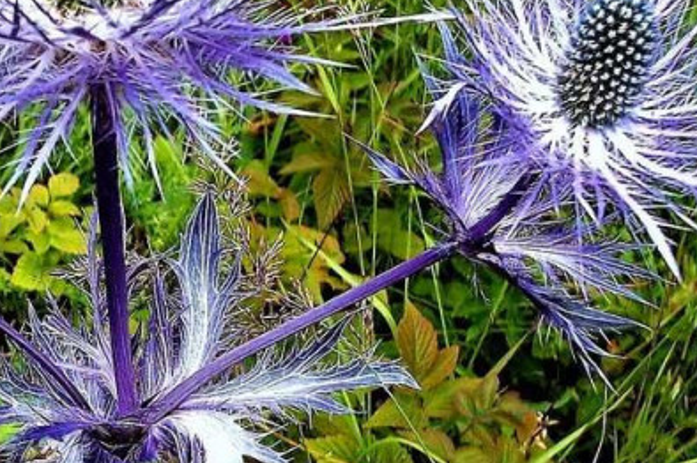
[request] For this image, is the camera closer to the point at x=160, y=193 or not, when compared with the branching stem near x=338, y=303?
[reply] nope
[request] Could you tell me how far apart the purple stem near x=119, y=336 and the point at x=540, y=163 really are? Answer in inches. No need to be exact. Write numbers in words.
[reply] three inches
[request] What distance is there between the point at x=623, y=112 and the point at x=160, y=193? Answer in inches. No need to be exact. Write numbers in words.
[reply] seven inches
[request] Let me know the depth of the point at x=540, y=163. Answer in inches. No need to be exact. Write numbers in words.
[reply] fourteen inches
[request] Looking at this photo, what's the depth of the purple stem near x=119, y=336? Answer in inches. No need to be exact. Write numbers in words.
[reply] fifteen inches
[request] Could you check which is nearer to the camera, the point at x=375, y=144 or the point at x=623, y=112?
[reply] the point at x=623, y=112
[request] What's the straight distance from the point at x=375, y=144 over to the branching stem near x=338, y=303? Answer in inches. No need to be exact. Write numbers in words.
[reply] six inches
